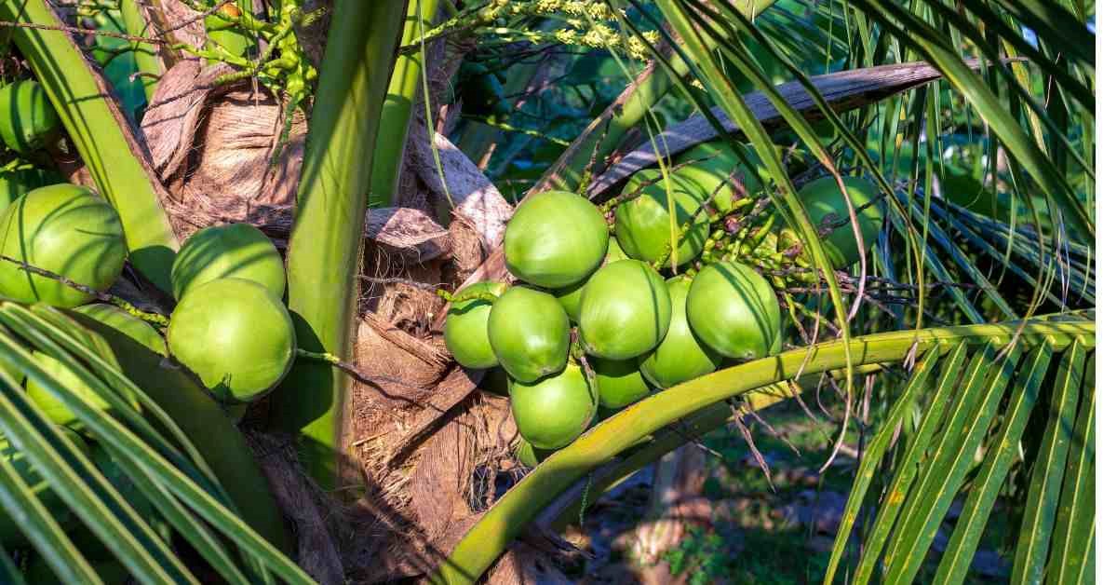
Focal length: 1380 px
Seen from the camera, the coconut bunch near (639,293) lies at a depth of 2.14 m.
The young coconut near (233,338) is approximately 0.18 m in width.
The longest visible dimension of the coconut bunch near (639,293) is 0.73 m.
